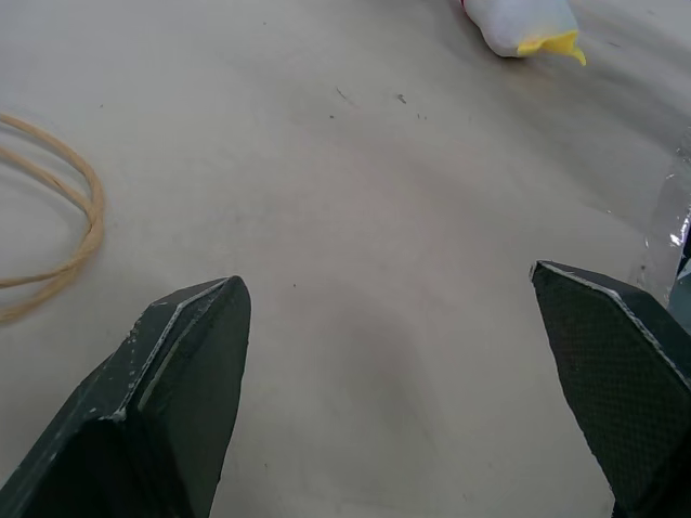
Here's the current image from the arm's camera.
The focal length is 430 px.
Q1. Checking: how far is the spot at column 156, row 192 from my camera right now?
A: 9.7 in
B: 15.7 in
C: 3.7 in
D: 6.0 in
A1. D

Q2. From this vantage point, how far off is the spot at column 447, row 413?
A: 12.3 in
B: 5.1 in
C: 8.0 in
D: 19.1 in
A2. B

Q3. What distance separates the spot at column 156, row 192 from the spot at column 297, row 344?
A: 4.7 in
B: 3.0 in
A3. B

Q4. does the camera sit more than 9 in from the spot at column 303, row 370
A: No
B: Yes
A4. A

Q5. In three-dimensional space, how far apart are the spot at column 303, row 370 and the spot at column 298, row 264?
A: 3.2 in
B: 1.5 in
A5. B

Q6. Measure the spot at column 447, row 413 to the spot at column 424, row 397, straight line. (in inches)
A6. 0.3 in

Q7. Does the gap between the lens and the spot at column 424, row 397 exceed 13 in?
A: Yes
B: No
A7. B

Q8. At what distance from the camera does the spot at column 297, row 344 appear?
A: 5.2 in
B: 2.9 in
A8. A

